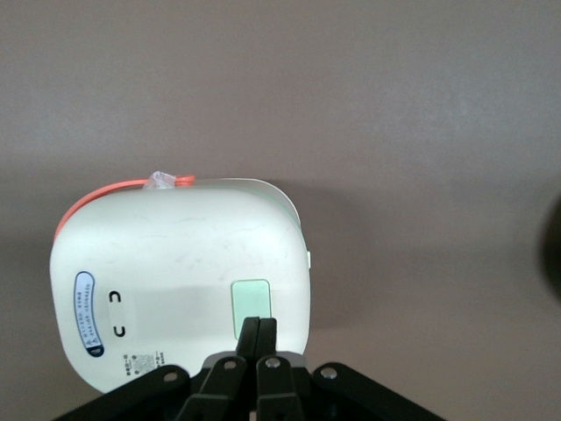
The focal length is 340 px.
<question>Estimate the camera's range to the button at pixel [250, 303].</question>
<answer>22.8 cm</answer>
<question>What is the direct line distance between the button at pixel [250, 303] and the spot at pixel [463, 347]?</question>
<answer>33.5 cm</answer>
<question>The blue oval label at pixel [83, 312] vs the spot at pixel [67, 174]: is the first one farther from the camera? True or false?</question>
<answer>False</answer>
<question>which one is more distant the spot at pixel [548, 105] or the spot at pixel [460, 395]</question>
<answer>The spot at pixel [460, 395]</answer>
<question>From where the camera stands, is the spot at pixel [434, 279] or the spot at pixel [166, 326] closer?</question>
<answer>The spot at pixel [166, 326]</answer>
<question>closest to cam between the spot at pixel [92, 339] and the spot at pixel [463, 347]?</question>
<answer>The spot at pixel [92, 339]</answer>
